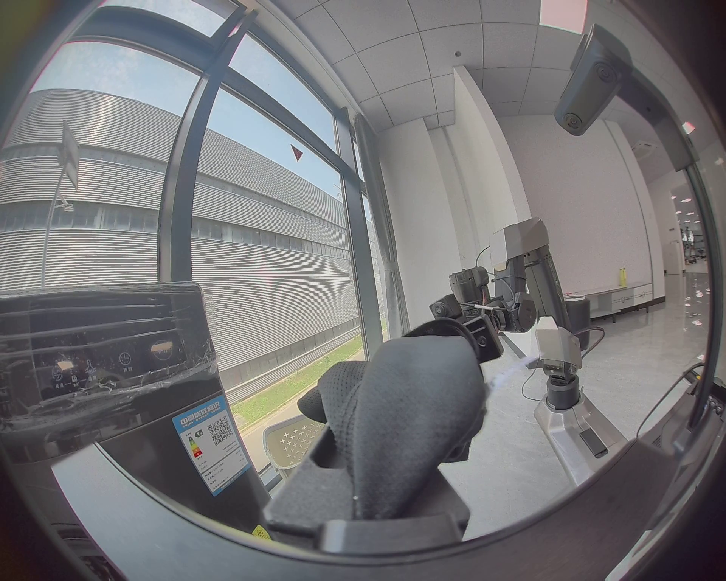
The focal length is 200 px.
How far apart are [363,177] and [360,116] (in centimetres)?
87.2

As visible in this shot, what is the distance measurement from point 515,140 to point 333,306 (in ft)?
10.541

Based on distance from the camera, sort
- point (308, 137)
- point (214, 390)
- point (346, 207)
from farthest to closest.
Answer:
point (346, 207) > point (308, 137) > point (214, 390)

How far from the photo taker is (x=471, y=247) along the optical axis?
2.165 m

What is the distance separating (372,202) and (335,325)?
4.572 feet

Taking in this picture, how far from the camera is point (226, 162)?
2.231 ft

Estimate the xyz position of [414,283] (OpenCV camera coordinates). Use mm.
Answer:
(606, -84, 2226)

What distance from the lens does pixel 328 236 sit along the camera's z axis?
1.413 meters

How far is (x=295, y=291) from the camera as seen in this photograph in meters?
1.018

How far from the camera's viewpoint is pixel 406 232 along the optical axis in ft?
7.251

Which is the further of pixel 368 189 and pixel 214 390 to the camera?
pixel 368 189

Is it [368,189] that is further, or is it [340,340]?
[368,189]

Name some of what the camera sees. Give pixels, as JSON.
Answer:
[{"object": "stand", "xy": [567, 437]}, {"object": "garment", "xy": [409, 409]}]

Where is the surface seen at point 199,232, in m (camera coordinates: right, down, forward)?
(-0.592, -0.212, 0.574)

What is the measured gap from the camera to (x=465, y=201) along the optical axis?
2130mm

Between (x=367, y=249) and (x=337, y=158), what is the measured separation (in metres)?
0.919

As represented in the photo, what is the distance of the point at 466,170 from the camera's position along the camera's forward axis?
2072 millimetres

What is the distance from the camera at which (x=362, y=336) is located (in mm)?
1628
